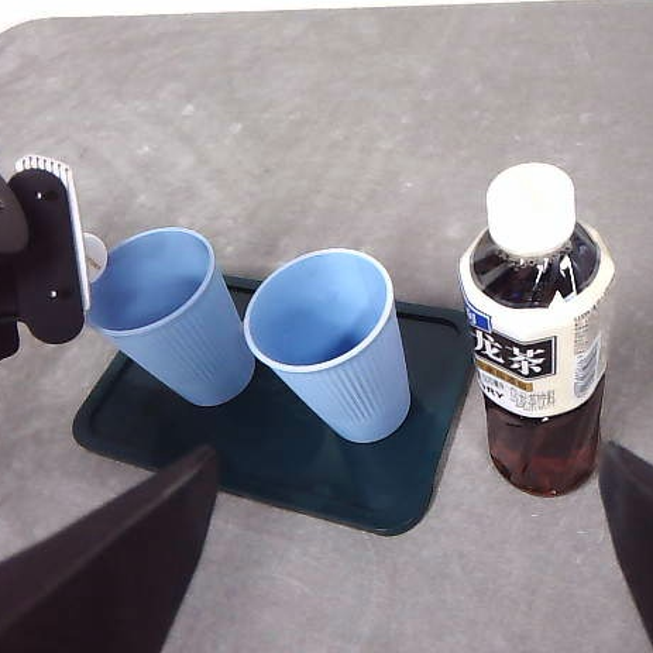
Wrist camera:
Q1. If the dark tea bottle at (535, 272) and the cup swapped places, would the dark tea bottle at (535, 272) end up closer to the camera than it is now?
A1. No.

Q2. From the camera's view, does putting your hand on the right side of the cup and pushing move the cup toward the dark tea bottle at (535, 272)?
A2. No.

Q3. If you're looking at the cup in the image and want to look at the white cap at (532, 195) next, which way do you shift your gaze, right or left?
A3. Right.

